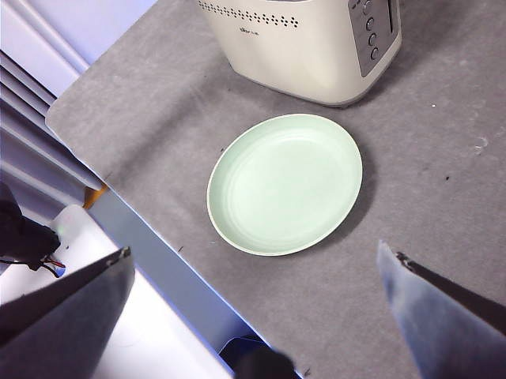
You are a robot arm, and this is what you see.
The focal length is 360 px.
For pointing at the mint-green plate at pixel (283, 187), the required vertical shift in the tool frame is down.
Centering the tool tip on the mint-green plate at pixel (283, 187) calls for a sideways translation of 3cm to the right.
